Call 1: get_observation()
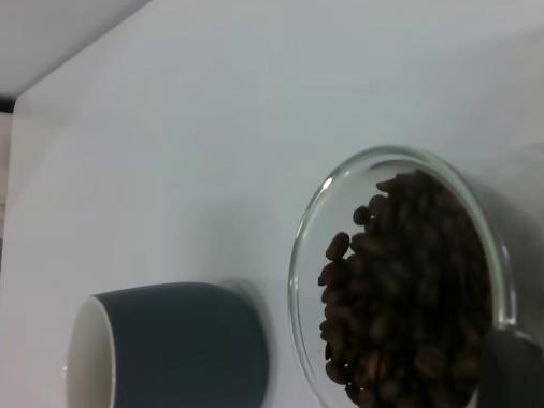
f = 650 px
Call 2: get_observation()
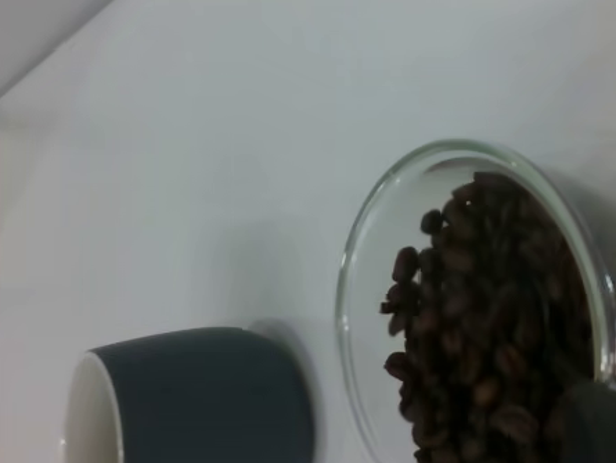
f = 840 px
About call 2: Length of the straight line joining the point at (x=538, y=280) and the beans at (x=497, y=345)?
1.8 cm
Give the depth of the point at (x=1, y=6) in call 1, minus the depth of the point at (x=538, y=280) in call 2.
40.6 cm
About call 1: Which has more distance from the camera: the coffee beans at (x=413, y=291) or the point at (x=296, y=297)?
the point at (x=296, y=297)
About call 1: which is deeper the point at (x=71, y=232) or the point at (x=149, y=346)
the point at (x=71, y=232)
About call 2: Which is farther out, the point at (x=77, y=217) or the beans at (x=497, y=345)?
the point at (x=77, y=217)
